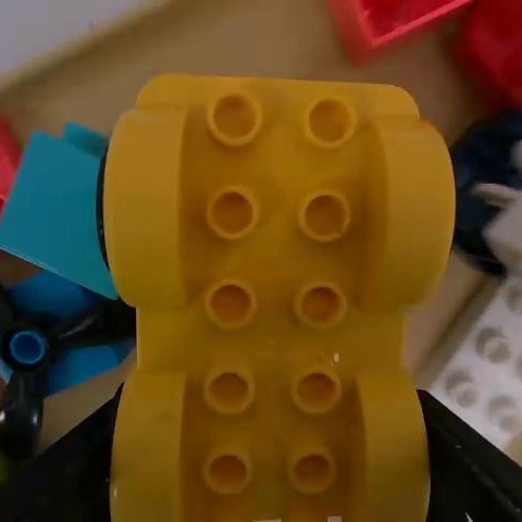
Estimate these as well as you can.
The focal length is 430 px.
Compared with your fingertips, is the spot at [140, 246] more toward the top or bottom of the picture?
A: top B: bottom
A
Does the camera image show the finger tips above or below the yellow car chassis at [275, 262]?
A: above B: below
B
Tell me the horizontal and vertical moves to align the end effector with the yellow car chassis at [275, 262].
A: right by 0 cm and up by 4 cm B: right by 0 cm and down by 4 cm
A
